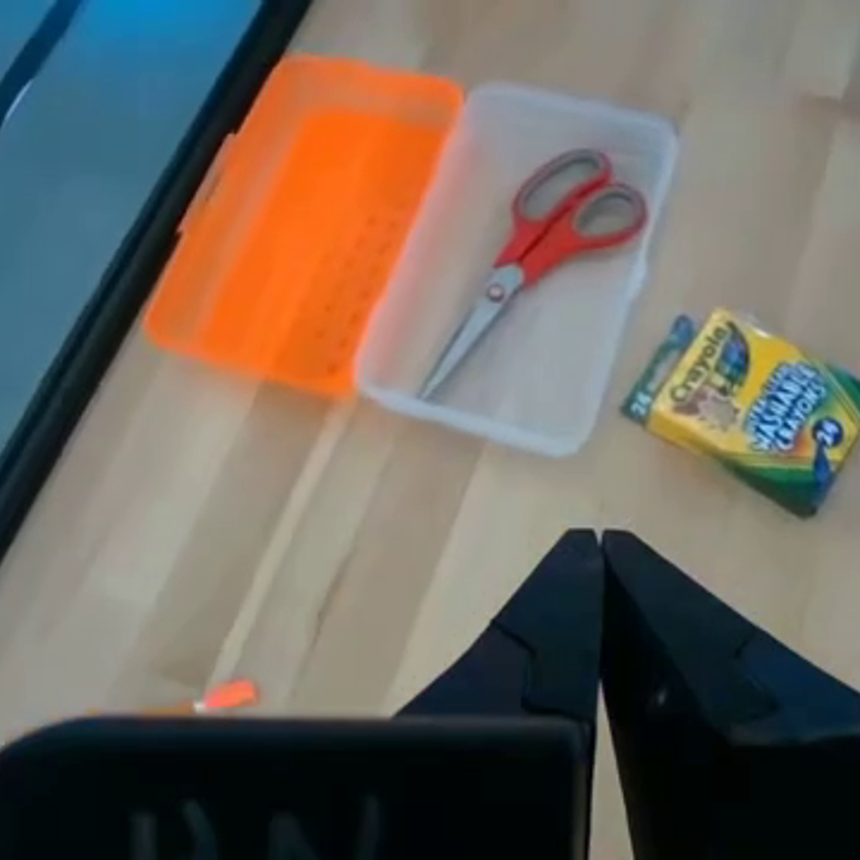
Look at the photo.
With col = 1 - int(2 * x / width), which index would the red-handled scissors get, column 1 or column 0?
Column 0
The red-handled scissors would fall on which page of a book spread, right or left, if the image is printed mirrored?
Left
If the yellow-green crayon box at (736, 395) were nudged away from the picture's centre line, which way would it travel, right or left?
Right
